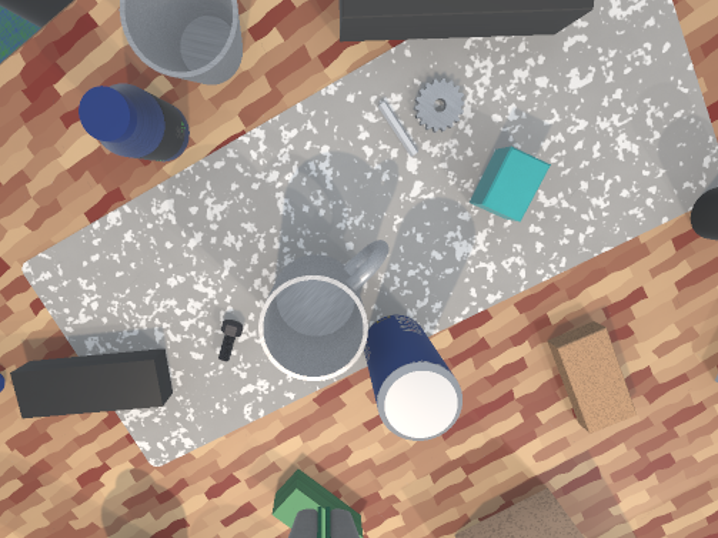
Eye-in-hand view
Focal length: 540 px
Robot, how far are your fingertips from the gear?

The gear is 0.352 m away.

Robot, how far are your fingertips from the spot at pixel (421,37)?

The spot at pixel (421,37) is 0.371 m away.

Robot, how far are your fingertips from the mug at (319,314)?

The mug at (319,314) is 0.309 m away.

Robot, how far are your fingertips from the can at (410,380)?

The can at (410,380) is 0.188 m away.

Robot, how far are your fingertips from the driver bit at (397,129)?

The driver bit at (397,129) is 0.338 m away.

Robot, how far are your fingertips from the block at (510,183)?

The block at (510,183) is 0.317 m away.

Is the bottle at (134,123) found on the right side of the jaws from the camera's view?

No

